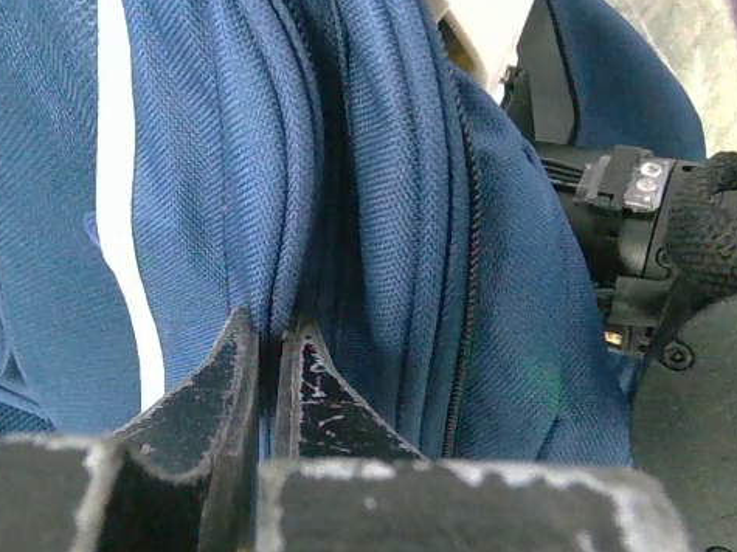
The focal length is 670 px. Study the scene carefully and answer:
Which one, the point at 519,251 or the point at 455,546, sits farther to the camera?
the point at 519,251

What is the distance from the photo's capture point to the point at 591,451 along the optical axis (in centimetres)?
16.8

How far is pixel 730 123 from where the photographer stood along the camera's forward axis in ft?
1.099

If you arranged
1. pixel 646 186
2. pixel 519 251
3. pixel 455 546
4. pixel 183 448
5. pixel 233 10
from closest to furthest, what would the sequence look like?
pixel 455 546, pixel 183 448, pixel 233 10, pixel 519 251, pixel 646 186

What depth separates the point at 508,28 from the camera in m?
0.144

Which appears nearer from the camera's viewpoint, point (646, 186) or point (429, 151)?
point (429, 151)

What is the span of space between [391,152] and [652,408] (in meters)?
0.089

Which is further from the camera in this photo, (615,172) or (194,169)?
(615,172)

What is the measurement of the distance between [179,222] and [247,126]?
0.032 m

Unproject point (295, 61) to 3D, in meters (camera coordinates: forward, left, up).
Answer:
(0.125, 0.014, 0.041)

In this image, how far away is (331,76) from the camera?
132mm

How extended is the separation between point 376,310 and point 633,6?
0.264 meters

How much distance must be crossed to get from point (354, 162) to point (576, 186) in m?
0.072

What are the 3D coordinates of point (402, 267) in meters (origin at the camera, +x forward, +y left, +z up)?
(0.136, -0.007, 0.002)

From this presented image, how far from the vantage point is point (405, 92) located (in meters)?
0.130

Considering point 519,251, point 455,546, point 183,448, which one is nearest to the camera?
point 455,546

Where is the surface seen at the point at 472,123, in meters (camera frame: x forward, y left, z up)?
(0.143, -0.022, 0.032)

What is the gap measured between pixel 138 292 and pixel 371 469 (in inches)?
5.54

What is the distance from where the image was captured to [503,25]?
0.470ft

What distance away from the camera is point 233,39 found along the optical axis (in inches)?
4.99

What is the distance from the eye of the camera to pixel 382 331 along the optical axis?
0.141m

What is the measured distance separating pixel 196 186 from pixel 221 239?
13 millimetres

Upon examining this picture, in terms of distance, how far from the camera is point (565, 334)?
158 mm
